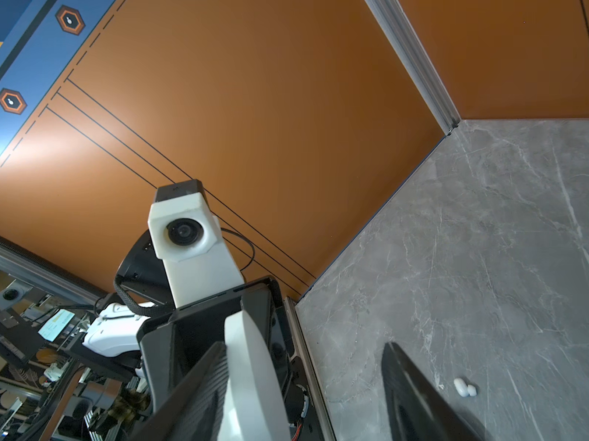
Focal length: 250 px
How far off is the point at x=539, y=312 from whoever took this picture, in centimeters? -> 33.3 cm
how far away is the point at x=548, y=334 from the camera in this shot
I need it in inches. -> 12.4 in
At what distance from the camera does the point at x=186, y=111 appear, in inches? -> 23.2 in
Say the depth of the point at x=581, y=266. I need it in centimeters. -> 32.6 cm
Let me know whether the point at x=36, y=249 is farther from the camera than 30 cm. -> yes
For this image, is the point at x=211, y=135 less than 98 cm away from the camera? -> yes
